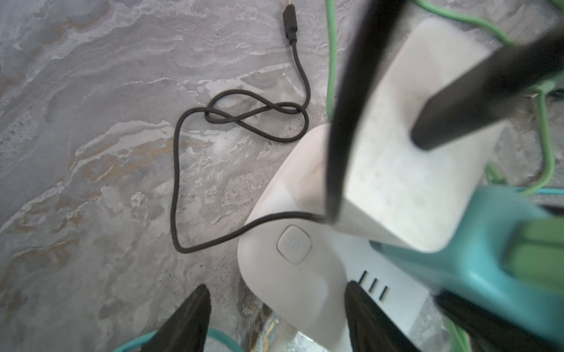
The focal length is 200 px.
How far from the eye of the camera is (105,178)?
0.12 meters

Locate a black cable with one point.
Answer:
(176, 182)

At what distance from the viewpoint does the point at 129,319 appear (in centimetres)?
11.4

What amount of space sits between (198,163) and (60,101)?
0.310 ft

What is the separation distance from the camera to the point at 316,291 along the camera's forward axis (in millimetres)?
95

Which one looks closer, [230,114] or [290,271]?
[290,271]

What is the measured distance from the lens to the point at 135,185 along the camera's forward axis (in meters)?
0.12

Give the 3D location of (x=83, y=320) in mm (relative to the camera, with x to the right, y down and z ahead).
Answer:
(-110, 75, 112)

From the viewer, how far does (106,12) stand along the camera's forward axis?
0.14 meters

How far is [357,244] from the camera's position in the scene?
10.0cm

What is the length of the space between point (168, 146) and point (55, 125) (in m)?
0.07

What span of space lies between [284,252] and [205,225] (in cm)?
5.6

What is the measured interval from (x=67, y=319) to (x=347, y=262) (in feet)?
0.52

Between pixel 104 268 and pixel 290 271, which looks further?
pixel 104 268

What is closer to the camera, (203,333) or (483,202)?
(483,202)

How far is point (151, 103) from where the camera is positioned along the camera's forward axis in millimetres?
131

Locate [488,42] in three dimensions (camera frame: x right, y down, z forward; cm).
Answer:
(17.2, -10.5, 16.1)

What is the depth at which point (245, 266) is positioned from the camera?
94mm
